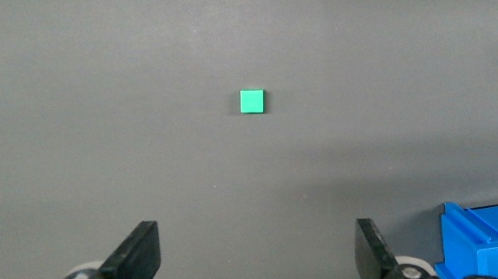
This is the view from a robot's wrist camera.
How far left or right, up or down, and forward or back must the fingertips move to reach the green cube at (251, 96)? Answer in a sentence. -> Using the gripper's own axes, the move from the fingertips to the green cube at (251, 96) is 3.6 cm left, 5.9 cm up and 38.8 cm forward.
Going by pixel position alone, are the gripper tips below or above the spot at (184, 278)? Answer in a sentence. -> In the photo, the gripper tips are above the spot at (184, 278).
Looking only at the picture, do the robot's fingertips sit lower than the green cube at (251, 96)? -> Yes.
